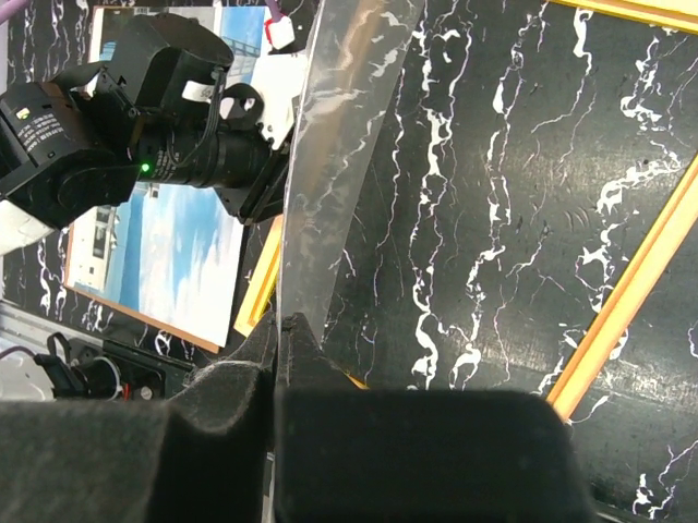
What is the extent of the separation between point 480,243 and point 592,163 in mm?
111

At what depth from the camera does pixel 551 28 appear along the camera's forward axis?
0.419 metres

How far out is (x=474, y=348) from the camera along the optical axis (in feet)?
1.509

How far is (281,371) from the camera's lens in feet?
0.309

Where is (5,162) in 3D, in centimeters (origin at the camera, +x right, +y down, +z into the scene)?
(-21.5, -6.2, 27.6)

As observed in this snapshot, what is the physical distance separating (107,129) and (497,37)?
34.1 centimetres

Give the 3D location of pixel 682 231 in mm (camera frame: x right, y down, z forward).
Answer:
(260, -23, 393)

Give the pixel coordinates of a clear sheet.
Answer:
(346,131)

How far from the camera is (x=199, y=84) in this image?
31.5 cm

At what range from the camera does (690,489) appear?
40.2cm

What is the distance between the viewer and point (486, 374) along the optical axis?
1.501ft

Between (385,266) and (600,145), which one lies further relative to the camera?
(385,266)

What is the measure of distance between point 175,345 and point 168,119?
1.214ft

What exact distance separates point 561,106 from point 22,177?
0.414 meters

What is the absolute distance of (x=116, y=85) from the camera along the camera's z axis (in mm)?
302

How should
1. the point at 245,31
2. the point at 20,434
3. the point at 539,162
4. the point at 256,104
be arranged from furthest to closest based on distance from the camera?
1. the point at 245,31
2. the point at 539,162
3. the point at 256,104
4. the point at 20,434

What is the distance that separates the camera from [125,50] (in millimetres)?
296

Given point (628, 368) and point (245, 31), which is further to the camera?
point (245, 31)
